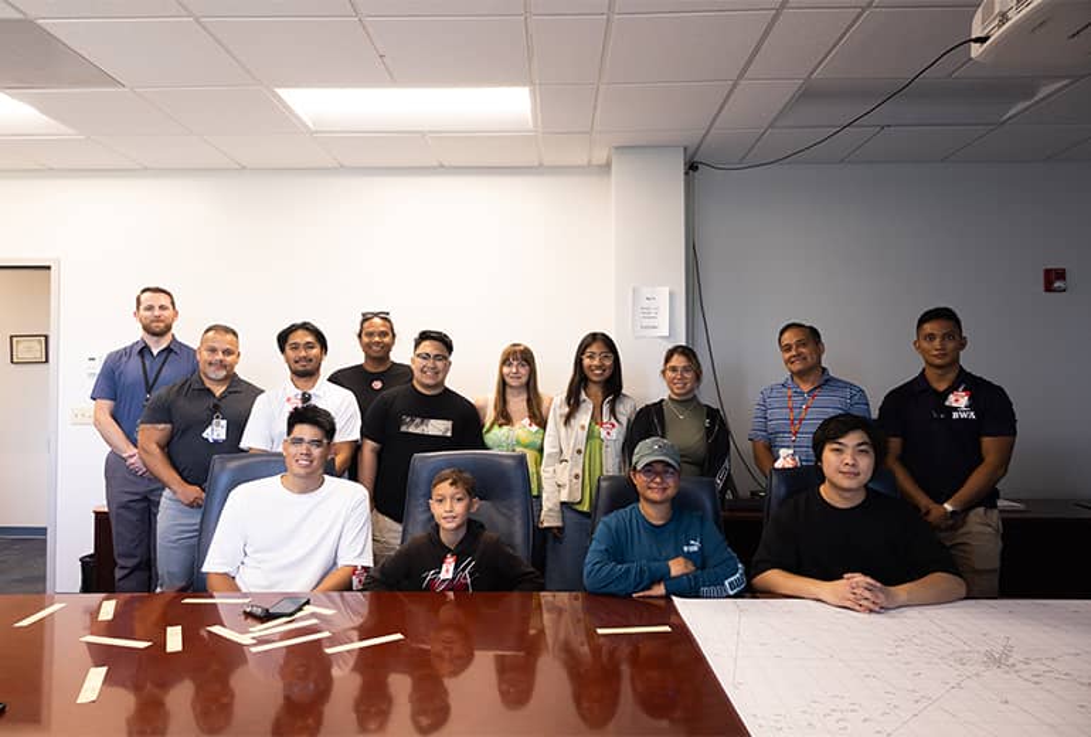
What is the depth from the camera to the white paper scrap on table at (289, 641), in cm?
164.2
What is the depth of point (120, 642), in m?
1.64
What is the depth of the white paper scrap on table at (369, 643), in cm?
163.6
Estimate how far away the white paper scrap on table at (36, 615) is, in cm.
183.0
